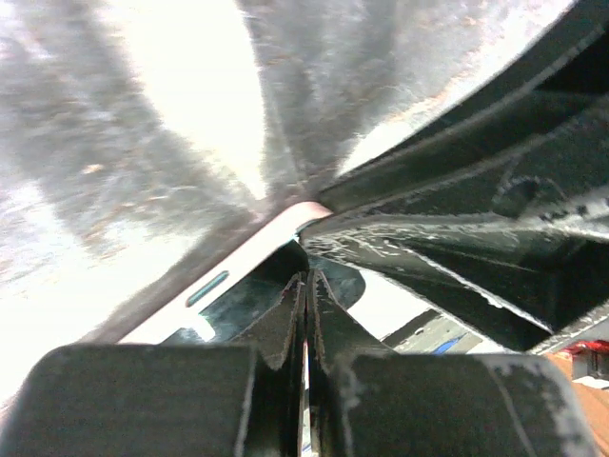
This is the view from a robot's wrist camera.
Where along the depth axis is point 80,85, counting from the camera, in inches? 3.3 in.
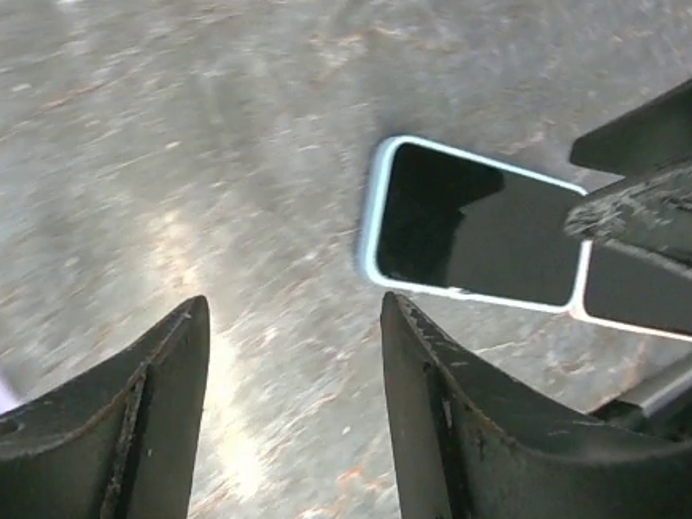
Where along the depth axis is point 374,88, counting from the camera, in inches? 12.3 in.
